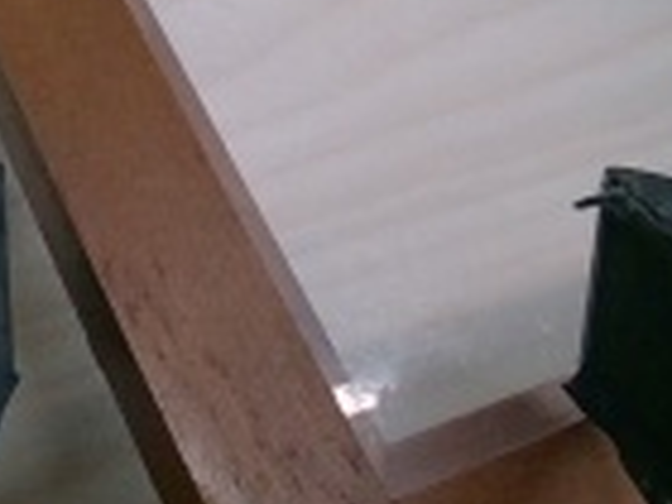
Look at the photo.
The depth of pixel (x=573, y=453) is 91 mm.
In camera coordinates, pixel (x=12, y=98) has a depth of 88 mm.
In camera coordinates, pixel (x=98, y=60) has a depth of 93 mm.
